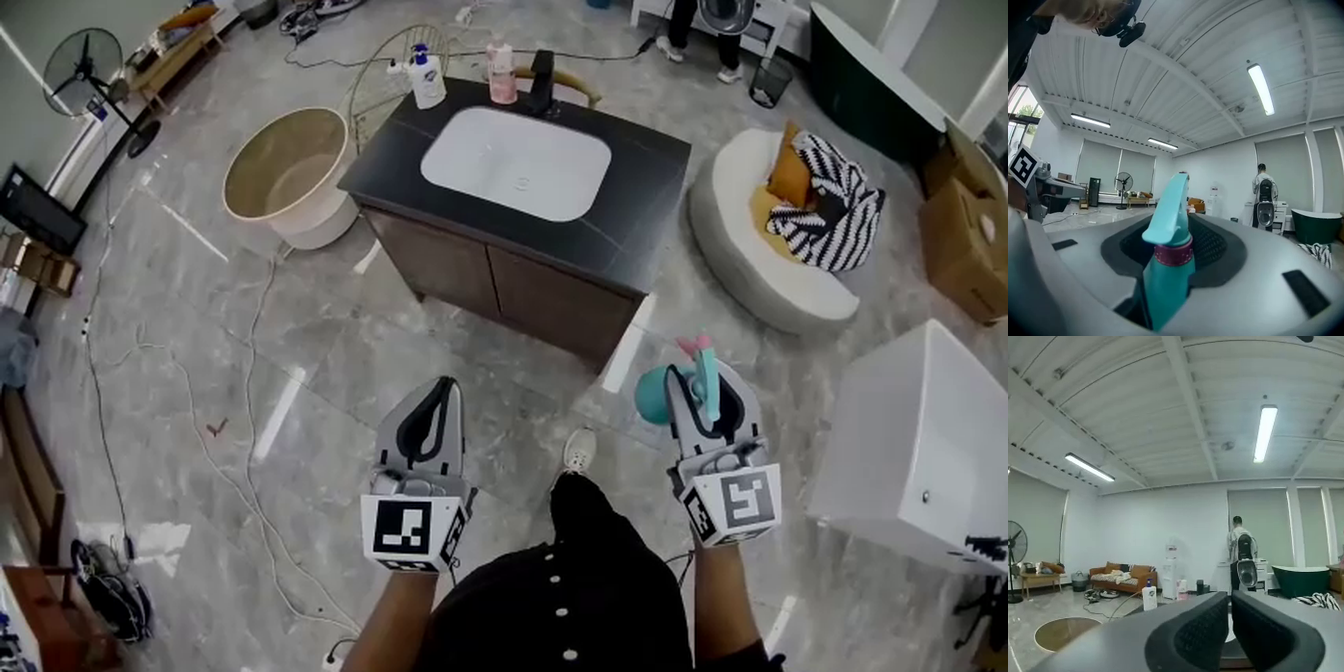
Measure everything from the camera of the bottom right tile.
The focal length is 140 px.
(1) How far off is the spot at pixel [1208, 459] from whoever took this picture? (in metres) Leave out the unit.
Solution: 2.530
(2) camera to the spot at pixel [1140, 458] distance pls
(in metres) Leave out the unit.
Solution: 3.096
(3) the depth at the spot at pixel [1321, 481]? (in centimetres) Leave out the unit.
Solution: 244.6
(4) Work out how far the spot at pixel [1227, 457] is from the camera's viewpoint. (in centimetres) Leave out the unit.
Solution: 274.4
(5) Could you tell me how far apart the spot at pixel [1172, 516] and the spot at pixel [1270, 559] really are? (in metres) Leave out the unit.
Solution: 2.564
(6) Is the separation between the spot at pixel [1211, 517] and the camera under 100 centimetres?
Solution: No.
